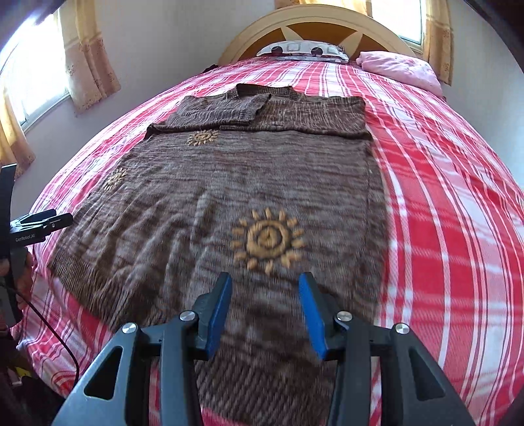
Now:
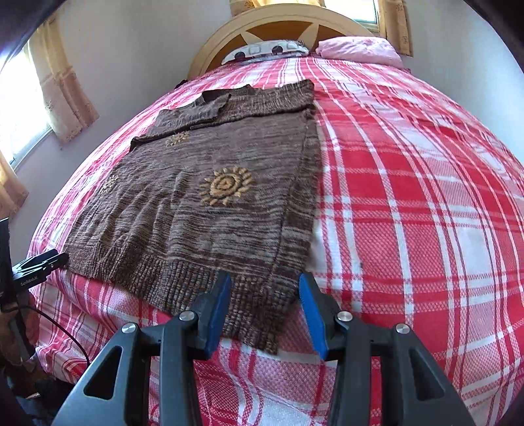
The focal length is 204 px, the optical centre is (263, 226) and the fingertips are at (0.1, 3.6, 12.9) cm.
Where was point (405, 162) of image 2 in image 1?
[464, 244]
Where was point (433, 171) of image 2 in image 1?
[484, 259]
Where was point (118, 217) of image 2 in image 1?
[120, 237]
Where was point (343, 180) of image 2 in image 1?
[409, 266]
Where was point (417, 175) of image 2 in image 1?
[472, 264]
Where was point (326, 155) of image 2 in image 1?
[392, 222]
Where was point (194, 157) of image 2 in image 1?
[223, 174]
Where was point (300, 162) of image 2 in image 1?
[366, 229]
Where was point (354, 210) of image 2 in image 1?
[414, 309]
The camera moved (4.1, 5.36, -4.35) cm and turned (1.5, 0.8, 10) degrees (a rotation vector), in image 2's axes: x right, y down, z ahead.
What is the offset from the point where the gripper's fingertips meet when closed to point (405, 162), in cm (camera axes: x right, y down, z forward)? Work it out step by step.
Match in image 1: (464, 244)
Lens distortion: too large to triangulate
Depth ≈ 16.5 cm
Right of the camera ≈ 14.7 cm
Down from the camera ≈ -6.6 cm
Offset = (right, down, depth) - fingertips = (14.7, -6.6, 16.5) - (0.1, 3.6, 12.9) = (14.6, -10.2, 3.6) cm
Would closing now pinch that exact spot? no
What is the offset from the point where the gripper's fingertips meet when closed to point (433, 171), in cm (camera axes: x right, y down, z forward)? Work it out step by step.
Match in image 1: (484, 259)
Lens distortion: too large to triangulate
Depth ≈ 14.8 cm
Right of the camera ≈ 17.5 cm
Down from the camera ≈ -5.6 cm
Offset = (right, down, depth) - fingertips = (17.5, -5.6, 14.8) - (0.1, 3.6, 12.9) = (17.4, -9.2, 1.9) cm
Would closing now pinch that exact spot? no
